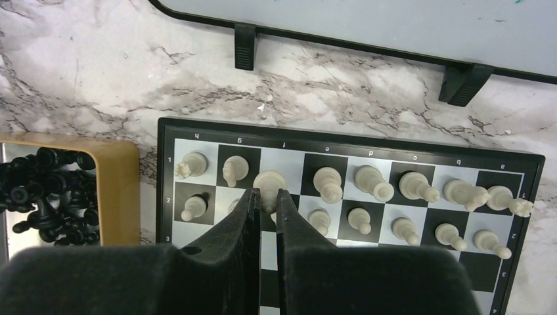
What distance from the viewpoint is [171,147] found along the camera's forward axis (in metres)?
0.211

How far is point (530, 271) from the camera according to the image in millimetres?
233

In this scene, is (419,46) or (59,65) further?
(59,65)

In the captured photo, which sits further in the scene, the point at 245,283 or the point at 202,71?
the point at 202,71

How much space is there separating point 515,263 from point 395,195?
11.0cm

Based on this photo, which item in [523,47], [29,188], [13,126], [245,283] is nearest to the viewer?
[245,283]

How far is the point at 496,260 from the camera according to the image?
0.707 ft

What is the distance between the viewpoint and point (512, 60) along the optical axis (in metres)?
0.176

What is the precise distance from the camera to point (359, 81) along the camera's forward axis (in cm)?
21.4

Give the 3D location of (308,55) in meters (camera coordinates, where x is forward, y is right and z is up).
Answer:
(0.212, 0.021, 0.077)

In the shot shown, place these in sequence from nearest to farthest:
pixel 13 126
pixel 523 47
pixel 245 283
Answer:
pixel 245 283 < pixel 523 47 < pixel 13 126

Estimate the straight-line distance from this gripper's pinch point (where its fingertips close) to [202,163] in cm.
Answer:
7.9

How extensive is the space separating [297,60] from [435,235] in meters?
0.168

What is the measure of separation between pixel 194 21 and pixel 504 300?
1.021 ft

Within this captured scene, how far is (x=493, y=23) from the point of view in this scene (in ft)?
0.519

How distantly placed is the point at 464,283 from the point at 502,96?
24.0 centimetres

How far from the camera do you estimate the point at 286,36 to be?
0.619 ft

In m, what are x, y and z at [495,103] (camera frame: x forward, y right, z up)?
(0.212, 0.162, 0.042)

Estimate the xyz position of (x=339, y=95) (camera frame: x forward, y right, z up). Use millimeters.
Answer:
(216, 45, 48)

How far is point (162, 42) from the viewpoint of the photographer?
21.5cm

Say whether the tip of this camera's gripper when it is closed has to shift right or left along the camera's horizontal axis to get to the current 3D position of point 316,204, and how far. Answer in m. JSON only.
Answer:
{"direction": "right", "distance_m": 0.033}

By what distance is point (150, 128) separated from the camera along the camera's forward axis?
0.226m

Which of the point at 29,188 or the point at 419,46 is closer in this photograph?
the point at 419,46

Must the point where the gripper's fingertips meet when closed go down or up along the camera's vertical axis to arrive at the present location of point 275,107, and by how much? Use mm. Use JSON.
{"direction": "up", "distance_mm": 58}

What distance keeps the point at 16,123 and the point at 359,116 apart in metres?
0.276

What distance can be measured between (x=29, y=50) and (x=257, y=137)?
0.631 feet

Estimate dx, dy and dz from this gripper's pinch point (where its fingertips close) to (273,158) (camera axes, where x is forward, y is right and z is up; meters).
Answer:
(0.060, 0.001, 0.019)
